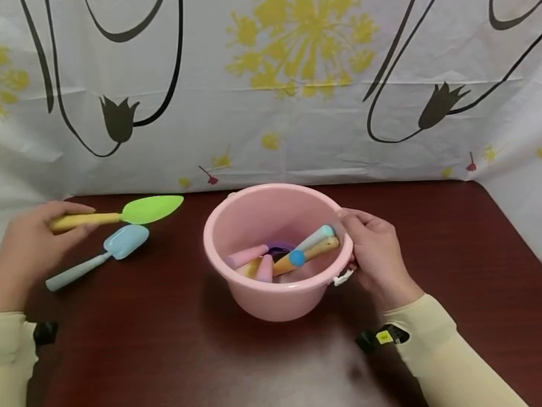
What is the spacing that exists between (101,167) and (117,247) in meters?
0.190

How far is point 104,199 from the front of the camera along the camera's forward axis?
85.1 centimetres

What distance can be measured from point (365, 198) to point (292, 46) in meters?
0.470

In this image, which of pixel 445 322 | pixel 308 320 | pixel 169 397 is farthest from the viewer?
pixel 308 320

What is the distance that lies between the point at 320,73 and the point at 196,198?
1.320 ft

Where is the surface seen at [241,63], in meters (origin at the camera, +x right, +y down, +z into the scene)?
(-0.049, -0.257, 0.581)

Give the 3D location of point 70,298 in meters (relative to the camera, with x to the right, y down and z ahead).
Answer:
(-0.366, 0.192, 0.659)

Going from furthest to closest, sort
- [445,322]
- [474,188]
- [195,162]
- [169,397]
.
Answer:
[474,188]
[195,162]
[169,397]
[445,322]

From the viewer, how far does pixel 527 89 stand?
2.128 ft

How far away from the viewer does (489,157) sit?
76.8 centimetres

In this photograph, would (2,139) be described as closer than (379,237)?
No

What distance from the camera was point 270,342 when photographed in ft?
1.894

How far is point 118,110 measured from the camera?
2.044 ft

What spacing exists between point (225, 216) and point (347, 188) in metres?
0.431

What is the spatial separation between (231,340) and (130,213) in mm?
280

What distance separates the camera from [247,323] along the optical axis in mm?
594

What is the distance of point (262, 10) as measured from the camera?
1.699 ft

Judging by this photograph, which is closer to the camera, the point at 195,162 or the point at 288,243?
the point at 288,243

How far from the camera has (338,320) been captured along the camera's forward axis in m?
0.602

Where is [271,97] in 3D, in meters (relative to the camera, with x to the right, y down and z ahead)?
(0.002, -0.212, 0.631)

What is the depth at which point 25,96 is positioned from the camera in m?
0.594

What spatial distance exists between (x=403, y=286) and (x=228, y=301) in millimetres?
297

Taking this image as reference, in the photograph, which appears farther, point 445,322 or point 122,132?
point 122,132
